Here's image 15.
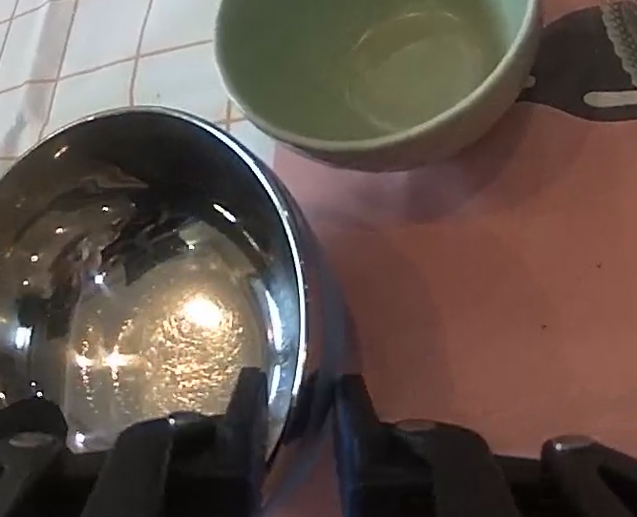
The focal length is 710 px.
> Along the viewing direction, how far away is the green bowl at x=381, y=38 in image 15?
22.7 cm
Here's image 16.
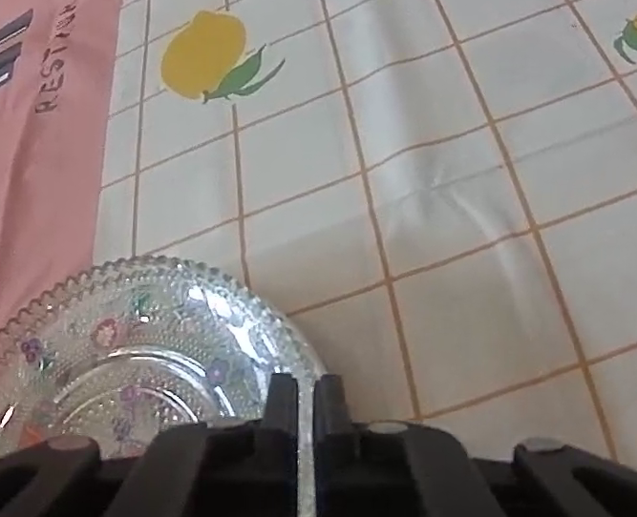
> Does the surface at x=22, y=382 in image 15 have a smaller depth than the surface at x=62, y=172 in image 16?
Yes
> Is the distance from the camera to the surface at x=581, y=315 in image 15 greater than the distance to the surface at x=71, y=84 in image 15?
No
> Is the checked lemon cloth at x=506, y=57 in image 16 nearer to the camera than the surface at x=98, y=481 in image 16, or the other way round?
The surface at x=98, y=481 in image 16
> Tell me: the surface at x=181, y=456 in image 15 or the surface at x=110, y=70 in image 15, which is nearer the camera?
The surface at x=181, y=456 in image 15
